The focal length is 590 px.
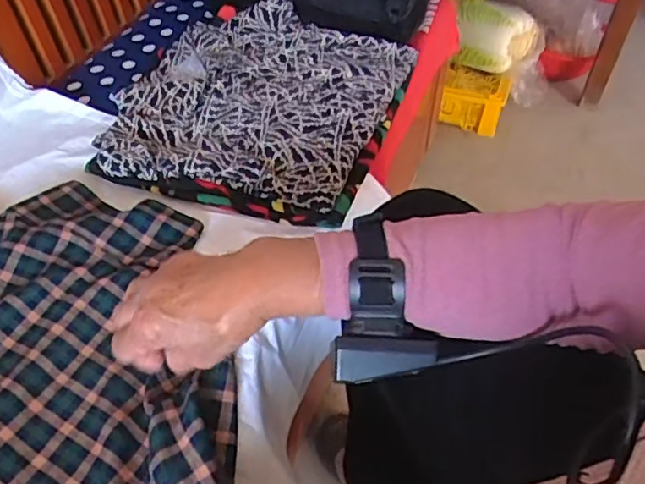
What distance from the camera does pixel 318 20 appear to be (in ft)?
2.695

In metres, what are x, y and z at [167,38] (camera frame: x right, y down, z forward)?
(-0.244, -0.321, 0.898)

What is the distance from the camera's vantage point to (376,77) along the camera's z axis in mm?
725

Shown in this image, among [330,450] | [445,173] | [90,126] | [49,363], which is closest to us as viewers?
[49,363]

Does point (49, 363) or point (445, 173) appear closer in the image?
point (49, 363)

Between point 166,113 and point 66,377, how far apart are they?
1.153 feet

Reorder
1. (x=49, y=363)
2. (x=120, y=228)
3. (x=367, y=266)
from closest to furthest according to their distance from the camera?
(x=367, y=266) → (x=49, y=363) → (x=120, y=228)

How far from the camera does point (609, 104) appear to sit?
1.407m

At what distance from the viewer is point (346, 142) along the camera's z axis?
63.9 centimetres

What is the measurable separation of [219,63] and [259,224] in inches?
11.06

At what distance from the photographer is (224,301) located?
39.6 cm

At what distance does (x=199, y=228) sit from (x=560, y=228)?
356 mm

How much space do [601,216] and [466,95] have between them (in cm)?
101.4

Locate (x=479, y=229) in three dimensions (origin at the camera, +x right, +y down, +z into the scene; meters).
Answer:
(0.102, -0.009, 0.394)

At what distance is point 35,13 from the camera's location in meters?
0.782

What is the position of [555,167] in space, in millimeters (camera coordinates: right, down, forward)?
(545, -176, 1419)

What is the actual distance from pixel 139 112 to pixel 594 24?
1127 mm

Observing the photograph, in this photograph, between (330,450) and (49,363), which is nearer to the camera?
(49,363)

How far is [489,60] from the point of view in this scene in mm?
1320

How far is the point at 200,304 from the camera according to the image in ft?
1.308

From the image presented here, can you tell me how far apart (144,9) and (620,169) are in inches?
44.85

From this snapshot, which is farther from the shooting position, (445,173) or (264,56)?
(445,173)

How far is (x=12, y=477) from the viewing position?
1.430 feet
